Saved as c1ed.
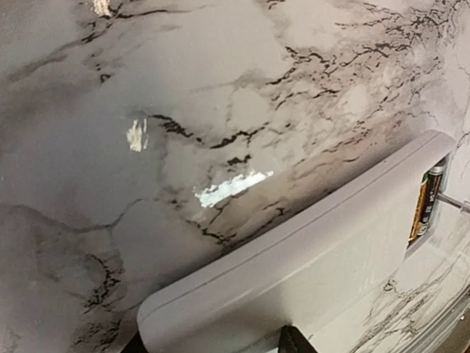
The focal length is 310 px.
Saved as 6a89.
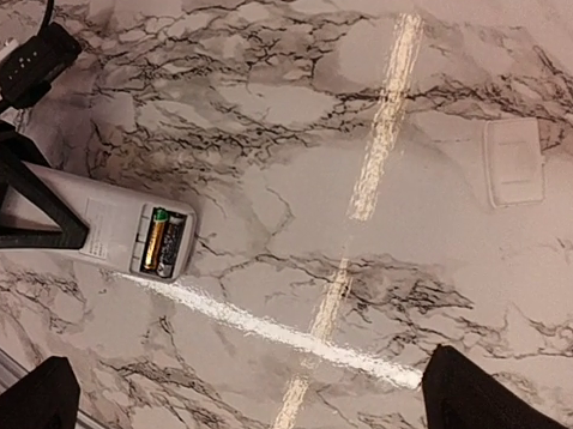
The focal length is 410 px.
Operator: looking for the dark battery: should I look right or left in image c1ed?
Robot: Right
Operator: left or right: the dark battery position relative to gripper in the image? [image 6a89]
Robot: Left
